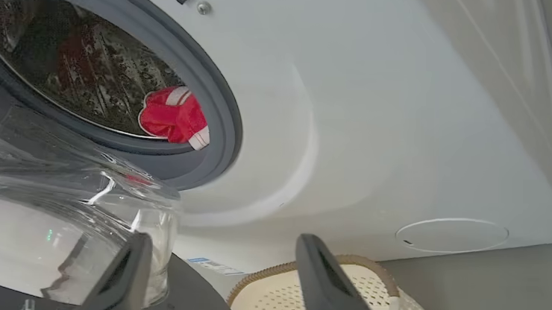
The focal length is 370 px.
Camera distance of point x=383, y=95? Reply in plain English.
About 262 millimetres.
How far away from the viewer does point x=365, y=200 sit? Reply in plain English.
I'd estimate 399 millimetres.
Not the pixel distance, the real one: how far is point x=329, y=206 from point x=195, y=73? Reply in plain English.
roughly 224 millimetres
Along the optical axis, what's the offset from point x=195, y=73 to point x=415, y=212? Reply in plain English.
125 millimetres, approximately.
What's the camera depth reading for point x=329, y=206? Reply in plain English.
Roughly 425 millimetres from the viewpoint.
